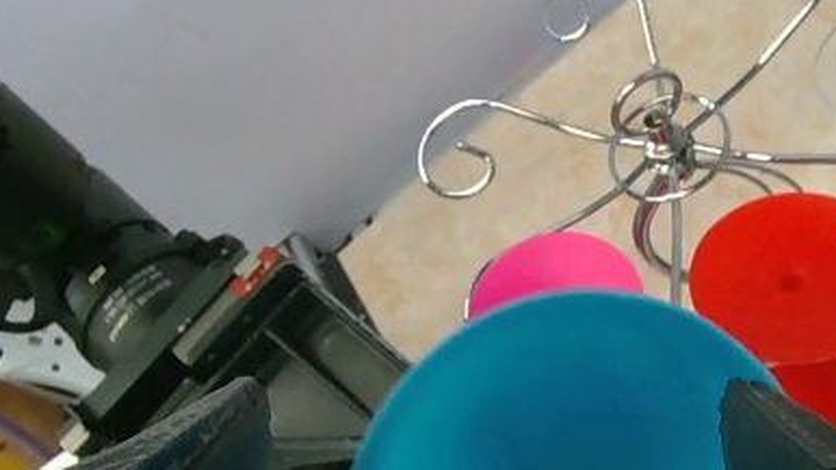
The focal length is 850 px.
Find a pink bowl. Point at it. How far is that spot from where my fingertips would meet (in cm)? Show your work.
Where the fingertips would meet: at (500, 395), depth ≈ 14.9 cm
Pink bowl: at (568, 260), depth ≈ 35.4 cm
Ahead = object depth - fingertip depth = 35.4 - 14.9 = 20.5 cm
Right of the fingertips ≈ 2.3 cm
Down from the fingertips ≈ -2.8 cm
Straight-line distance = √(ahead² + right² + down²) = √(20.5² + 2.3² + (-2.8)²) = 20.8 cm
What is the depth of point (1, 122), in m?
0.267
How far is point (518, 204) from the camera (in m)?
0.841
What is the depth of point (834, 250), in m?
0.312
